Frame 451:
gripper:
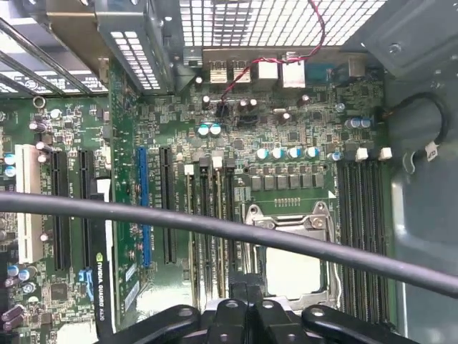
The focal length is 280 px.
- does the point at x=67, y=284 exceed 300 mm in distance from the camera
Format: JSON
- {"estimate": false}
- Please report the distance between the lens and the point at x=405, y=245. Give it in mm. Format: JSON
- {"estimate_mm": 229}
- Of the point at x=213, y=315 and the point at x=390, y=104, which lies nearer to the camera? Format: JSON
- {"estimate": "point at x=213, y=315"}
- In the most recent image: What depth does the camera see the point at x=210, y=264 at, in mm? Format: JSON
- {"estimate_mm": 224}
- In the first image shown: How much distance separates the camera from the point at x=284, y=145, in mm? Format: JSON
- {"estimate_mm": 234}
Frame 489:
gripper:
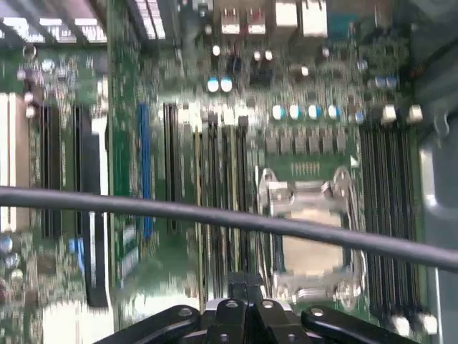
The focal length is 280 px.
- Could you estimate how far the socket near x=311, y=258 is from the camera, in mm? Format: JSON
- {"estimate_mm": 199}
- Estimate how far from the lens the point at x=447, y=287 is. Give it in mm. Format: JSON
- {"estimate_mm": 199}
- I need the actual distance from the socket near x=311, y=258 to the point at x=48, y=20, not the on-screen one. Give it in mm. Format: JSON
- {"estimate_mm": 228}
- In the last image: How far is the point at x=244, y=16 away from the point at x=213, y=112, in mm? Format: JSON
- {"estimate_mm": 68}
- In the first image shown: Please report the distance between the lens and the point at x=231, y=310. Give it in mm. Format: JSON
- {"estimate_mm": 110}
